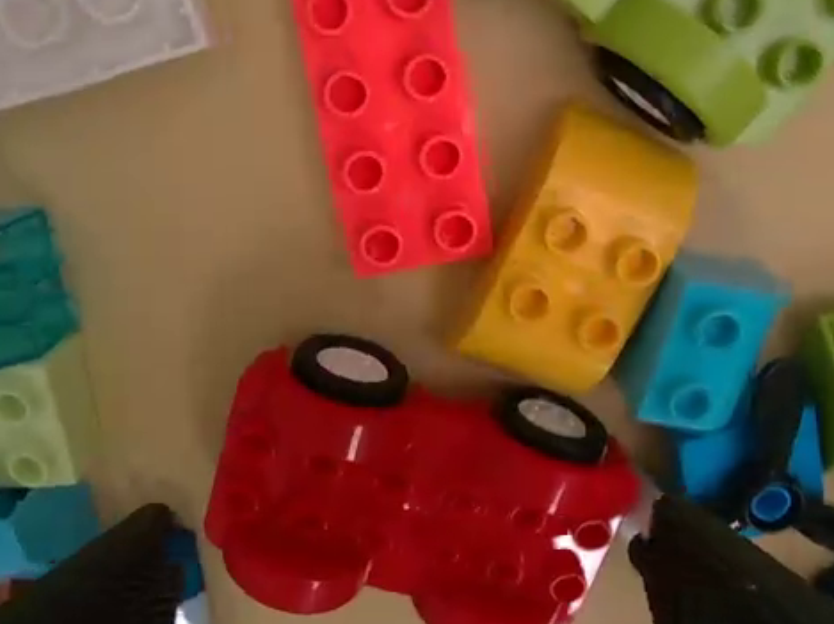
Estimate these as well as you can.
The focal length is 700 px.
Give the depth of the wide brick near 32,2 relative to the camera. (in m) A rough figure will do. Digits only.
0.14
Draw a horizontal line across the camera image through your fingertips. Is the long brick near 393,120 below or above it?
above
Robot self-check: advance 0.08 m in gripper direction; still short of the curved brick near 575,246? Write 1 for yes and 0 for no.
0
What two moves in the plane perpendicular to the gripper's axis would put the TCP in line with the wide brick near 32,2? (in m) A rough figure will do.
left by 0.08, then up by 0.06
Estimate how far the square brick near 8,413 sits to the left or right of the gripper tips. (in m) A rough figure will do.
left by 0.09
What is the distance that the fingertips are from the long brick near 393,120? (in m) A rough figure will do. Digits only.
0.08
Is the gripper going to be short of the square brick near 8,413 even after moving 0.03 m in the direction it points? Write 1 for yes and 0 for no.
1
